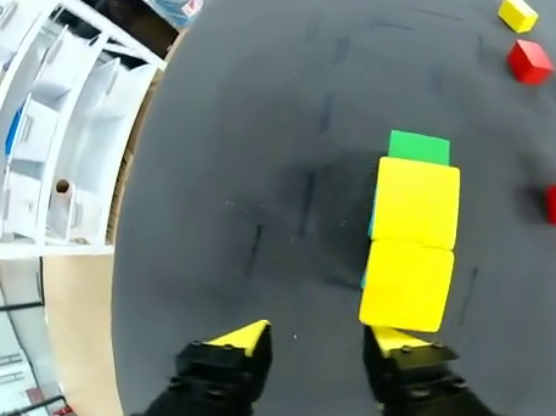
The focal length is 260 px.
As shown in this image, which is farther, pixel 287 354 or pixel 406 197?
pixel 287 354

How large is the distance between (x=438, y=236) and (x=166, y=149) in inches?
9.86

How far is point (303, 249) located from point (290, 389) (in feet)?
0.386

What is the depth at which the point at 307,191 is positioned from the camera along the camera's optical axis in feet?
0.607

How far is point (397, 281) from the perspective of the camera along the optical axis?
7.7 centimetres

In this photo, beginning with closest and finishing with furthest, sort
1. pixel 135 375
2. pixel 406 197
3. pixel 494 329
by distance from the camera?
pixel 406 197, pixel 494 329, pixel 135 375

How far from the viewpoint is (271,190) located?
0.195 metres

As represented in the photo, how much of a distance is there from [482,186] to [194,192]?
23.4 cm

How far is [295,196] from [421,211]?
11.6 cm

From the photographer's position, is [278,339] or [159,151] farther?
[159,151]

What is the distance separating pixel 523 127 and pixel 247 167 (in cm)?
23.5

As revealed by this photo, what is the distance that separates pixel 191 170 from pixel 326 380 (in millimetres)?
211

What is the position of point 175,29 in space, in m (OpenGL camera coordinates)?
(-0.748, 1.218, -1.342)

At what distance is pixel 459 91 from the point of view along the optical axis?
152 millimetres

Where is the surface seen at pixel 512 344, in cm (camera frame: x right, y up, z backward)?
(17.5, -10.3, -11.1)

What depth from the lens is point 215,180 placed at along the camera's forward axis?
0.704 ft

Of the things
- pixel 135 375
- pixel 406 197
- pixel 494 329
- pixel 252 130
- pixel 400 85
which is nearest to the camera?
pixel 406 197

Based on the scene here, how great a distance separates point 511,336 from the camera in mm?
113

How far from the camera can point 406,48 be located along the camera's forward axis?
171mm

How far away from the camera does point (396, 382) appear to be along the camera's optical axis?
62 millimetres

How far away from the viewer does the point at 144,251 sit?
23.8cm

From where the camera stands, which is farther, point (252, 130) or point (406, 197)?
point (252, 130)

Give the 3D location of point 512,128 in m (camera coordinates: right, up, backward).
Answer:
(0.181, 0.070, -0.132)
